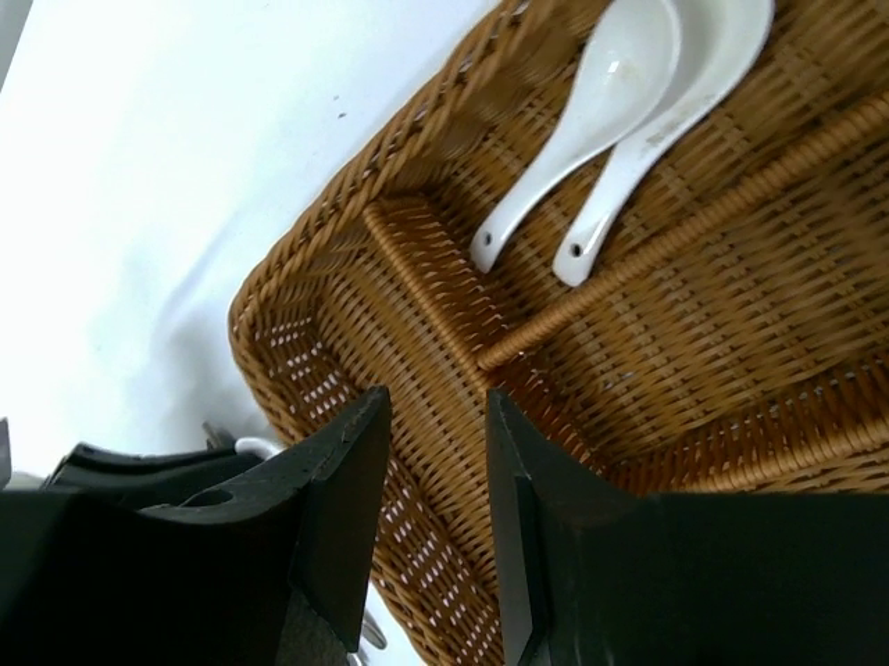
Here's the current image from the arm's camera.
1. How far should the hand move laterally to line up with the wicker tray @ 717,357?
0.120 m right.
2. Relative to where the hand is now, is the spoon @ 631,54 left or right?
Right.
3. Along the gripper's pointing direction, how far is the fingertip plane from the spoon @ 631,54?
About 0.131 m.
4. how much further forward from the fingertips to the wicker tray @ 717,357
About 0.064 m.
